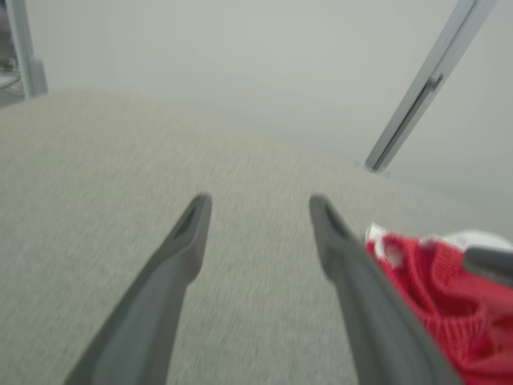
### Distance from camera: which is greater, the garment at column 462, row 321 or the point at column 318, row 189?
the point at column 318, row 189

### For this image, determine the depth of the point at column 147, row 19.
623 mm

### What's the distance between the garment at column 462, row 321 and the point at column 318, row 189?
199 mm

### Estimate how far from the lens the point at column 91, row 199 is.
233 mm

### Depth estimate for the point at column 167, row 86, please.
713 mm

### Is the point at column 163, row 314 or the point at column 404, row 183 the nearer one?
the point at column 163, row 314

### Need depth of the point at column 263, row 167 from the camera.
334 mm

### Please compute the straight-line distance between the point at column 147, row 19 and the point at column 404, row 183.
681 mm

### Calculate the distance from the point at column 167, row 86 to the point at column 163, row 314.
756 mm

